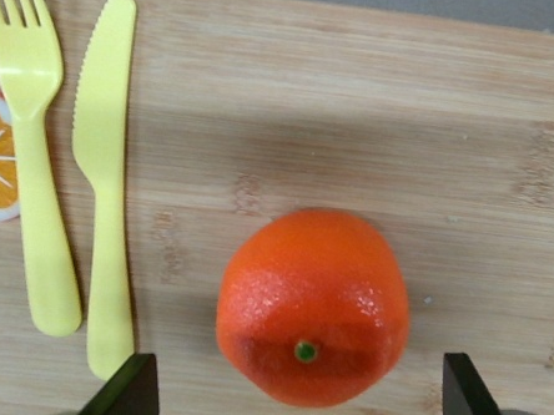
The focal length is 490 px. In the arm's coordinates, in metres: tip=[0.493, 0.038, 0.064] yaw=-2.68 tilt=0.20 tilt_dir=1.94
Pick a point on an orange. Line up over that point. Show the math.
Orange: pixel (312, 303)
Where the gripper would land: (301, 363)
Error right in the picture: about 0.004 m
Error up in the picture: about 0.021 m
Picture right, in the arm's axes = (cos(yaw), sin(yaw)) = (cos(-2.68), sin(-2.68)) = (-0.895, -0.445)
Picture up, in the arm's axes = (-sin(yaw), cos(yaw)) = (0.445, -0.895)
Move = error right * picture right + error up * picture up = 0.004 * (-0.895, -0.445) + 0.021 * (0.445, -0.895) = (0.006, -0.021) m
Goal = tip + move = (0.493, 0.038) + (0.006, -0.021) = (0.499, 0.017) m
Distance to move = sqrt(0.006^2 + (-0.021)^2) = 0.022 m
Lined up before moving (within 0.02 m)? 0.022 >= 0.02, so no
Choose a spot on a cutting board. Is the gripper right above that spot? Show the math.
Cutting board: pixel (504, 153)
Where the gripper would land: (301, 363)
Error right in the picture: about 0.084 m
Error up in the picture: about 0.057 m
Picture right, in the arm's axes = (cos(yaw), sin(yaw)) = (cos(-2.68), sin(-2.68)) = (-0.895, -0.445)
Picture up, in the arm's axes = (-sin(yaw), cos(yaw)) = (0.445, -0.895)
Move = error right * picture right + error up * picture up = 0.084 * (-0.895, -0.445) + 0.057 * (0.445, -0.895) = (-0.050, -0.088) m
Goal = tip + move = (0.493, 0.038) + (-0.050, -0.088) = (0.443, -0.050) m
Distance to move = sqrt((-0.050)^2 + (-0.088)^2) = 0.101 m
Lined up (within 0.02 m)? 0.101 >= 0.02, so no
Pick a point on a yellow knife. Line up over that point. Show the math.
Yellow knife: pixel (101, 94)
Where the gripper would land: (301, 363)
Error right in the picture: about -0.082 m
Error up in the picture: about 0.087 m
Picture right, in the arm's axes = (cos(yaw), sin(yaw)) = (cos(-2.68), sin(-2.68)) = (-0.895, -0.445)
Picture up, in the arm's axes = (-sin(yaw), cos(yaw)) = (0.445, -0.895)
Move = error right * picture right + error up * picture up = -0.082 * (-0.895, -0.445) + 0.087 * (0.445, -0.895) = (0.112, -0.041) m
Goal = tip + move = (0.493, 0.038) + (0.112, -0.041) = (0.605, -0.003) m
Distance to move = sqrt(0.112^2 + (-0.041)^2) = 0.119 m
Lined up before moving (within 0.02 m)? 0.119 >= 0.02, so no
